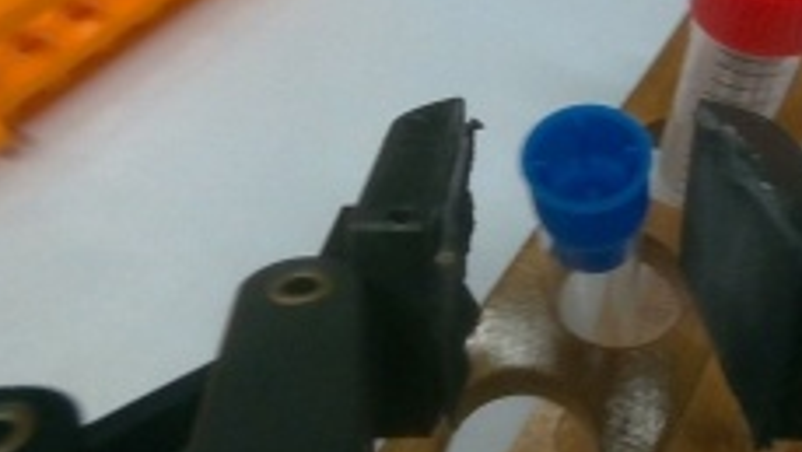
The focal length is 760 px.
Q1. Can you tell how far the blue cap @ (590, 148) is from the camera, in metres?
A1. about 0.079m

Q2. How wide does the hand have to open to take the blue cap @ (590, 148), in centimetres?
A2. about 1.1cm

